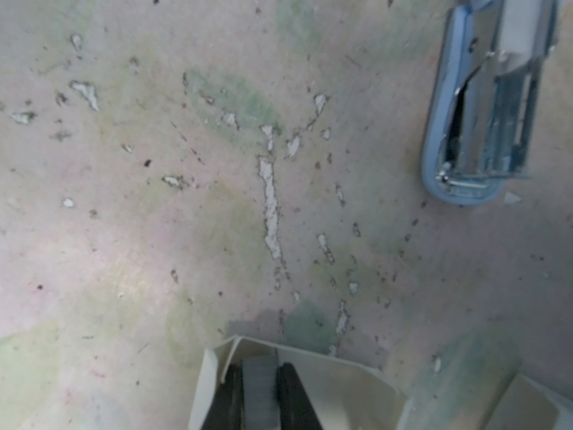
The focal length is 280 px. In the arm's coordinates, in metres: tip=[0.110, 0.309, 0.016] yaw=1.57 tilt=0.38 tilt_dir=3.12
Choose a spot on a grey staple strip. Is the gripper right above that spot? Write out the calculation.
Grey staple strip: at (258, 393)
Going straight down, the gripper lands at: (253, 379)
Gap right in the image ≈ 0.002 m
Gap up in the image ≈ 0.000 m
Image right, in the arm's axes = (cos(yaw), sin(yaw)) = (cos(1.57), sin(1.57)) = (0.001, 1.000)
Image up, in the arm's axes = (-sin(yaw), cos(yaw)) = (-1.000, 0.001)
Move = gap right * image right + gap up * image up = 0.002 * (0.001, 1.000) + 0.000 * (-1.000, 0.001) = (0.000, 0.002) m
New position = tip + move = (0.110, 0.309) + (0.000, 0.002) = (0.110, 0.311) m
Distance to move = sqrt(0.000^2 + 0.002^2) = 0.002 m
Lined up (within 0.02 m)? 0.002 < 0.02, so yes
